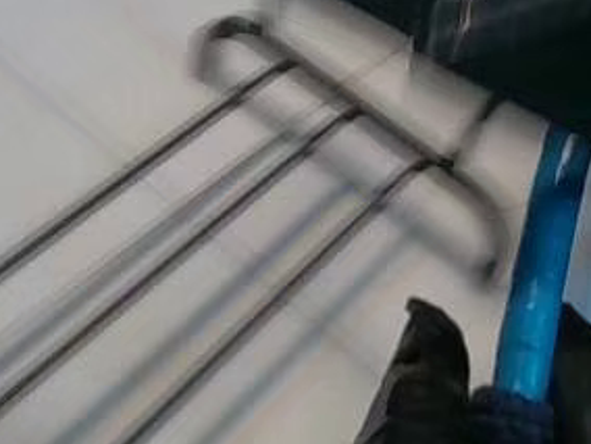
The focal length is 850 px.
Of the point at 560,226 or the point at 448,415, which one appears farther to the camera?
the point at 560,226

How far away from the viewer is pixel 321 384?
90.5 centimetres

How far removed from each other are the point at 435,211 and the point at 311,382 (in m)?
0.278

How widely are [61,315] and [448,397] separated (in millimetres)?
863

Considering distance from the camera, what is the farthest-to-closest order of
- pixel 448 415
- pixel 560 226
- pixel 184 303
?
pixel 184 303 → pixel 560 226 → pixel 448 415

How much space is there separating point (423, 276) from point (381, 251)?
0.189ft

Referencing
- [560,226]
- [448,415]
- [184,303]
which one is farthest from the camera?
[184,303]

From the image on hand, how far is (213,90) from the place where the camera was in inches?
42.42

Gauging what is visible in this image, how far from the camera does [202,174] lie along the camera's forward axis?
101.4cm

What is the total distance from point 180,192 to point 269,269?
139 mm

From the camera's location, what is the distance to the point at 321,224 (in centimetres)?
100.5

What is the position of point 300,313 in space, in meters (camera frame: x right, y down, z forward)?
(0.007, 0.103, 0.944)

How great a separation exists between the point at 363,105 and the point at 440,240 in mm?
192

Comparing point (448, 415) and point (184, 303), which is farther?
point (184, 303)

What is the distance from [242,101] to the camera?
1073mm

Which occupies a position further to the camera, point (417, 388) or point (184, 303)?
point (184, 303)

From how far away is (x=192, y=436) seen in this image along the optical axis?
85.7 centimetres

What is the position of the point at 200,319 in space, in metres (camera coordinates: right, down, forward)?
(-0.099, 0.106, 0.919)

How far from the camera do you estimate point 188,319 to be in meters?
0.917

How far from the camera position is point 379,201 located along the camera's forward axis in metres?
1.021

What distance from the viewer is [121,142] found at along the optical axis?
1019 millimetres

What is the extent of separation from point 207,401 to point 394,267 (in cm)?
26.9

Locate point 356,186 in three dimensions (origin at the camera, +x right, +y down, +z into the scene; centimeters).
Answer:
(7.7, -4.2, 104.2)
